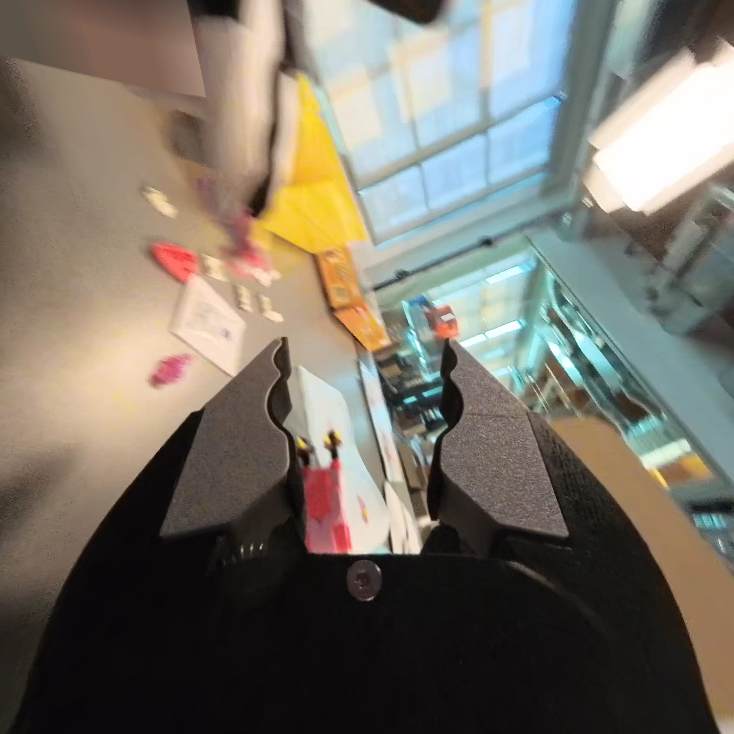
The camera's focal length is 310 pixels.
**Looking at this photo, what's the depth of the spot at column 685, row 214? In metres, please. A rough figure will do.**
2.49 metres.

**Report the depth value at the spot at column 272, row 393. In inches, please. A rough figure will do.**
4 inches or so.

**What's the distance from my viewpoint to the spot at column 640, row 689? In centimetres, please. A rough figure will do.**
About 4 centimetres.

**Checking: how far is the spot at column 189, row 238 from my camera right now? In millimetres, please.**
Around 219 millimetres.

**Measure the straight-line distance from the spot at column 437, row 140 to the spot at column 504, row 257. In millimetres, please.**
It comes to 1551 millimetres.

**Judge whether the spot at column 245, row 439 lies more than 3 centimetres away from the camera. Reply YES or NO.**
YES

